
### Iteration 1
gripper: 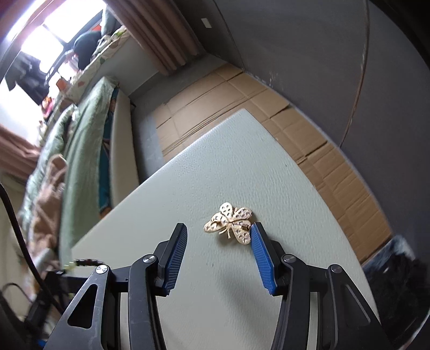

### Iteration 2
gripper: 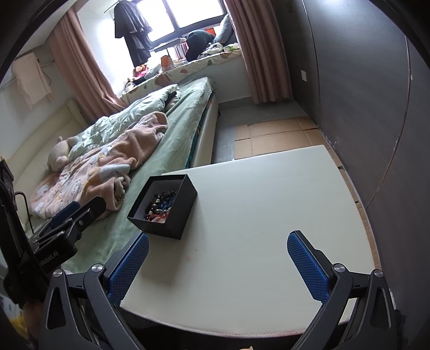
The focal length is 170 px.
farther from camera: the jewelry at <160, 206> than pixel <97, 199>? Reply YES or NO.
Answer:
YES
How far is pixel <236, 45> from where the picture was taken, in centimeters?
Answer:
118.5
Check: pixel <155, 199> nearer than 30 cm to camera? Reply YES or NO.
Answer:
NO
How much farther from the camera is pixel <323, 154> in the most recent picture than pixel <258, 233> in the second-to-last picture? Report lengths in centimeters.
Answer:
20.9
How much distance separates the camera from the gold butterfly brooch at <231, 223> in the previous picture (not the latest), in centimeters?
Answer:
12.7
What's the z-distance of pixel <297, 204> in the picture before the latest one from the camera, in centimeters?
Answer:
11.5
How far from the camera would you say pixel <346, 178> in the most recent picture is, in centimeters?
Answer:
71.0
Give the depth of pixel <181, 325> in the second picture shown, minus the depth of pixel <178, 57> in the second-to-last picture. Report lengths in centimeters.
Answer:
-86.2
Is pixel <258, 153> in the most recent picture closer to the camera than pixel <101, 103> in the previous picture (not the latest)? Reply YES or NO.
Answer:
NO
